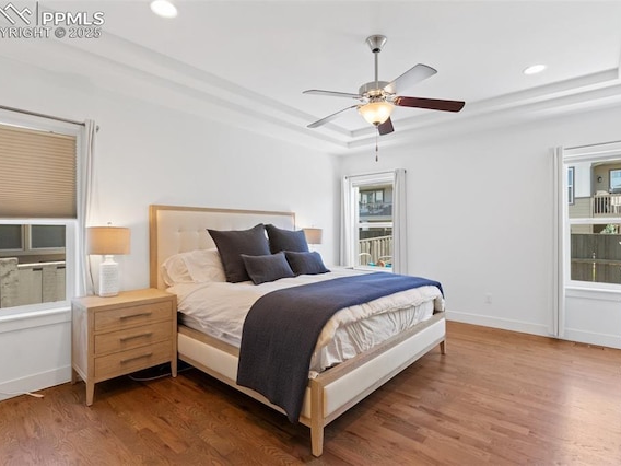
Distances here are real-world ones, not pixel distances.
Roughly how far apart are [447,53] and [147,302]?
3155 millimetres

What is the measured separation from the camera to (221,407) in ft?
7.72

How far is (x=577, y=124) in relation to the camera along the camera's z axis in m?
3.57

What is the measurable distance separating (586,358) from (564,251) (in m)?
1.21

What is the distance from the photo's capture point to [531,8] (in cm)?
208

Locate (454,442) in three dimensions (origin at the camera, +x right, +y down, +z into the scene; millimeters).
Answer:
(853, 1239, 1927)

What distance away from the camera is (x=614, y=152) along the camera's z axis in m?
3.42

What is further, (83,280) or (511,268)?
(511,268)

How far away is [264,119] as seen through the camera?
3.90 meters

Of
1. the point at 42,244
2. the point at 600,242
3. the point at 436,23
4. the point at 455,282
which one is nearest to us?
the point at 436,23

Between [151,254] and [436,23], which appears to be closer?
[436,23]

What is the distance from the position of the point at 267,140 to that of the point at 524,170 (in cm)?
326

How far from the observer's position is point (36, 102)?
2.64m

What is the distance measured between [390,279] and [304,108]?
2222 millimetres

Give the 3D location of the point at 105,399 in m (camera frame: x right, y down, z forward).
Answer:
(-1.52, 1.24, 2.48)

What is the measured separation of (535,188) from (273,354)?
364 cm

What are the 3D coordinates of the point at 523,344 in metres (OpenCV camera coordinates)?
(2.33, 1.21, 3.54)

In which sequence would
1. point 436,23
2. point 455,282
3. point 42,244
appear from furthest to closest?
1. point 455,282
2. point 42,244
3. point 436,23

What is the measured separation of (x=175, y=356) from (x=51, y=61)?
2517mm

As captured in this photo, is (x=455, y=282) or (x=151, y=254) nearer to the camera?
(x=151, y=254)

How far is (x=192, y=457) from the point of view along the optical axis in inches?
72.2

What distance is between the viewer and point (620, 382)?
262 cm

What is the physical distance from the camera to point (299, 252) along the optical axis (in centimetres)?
385
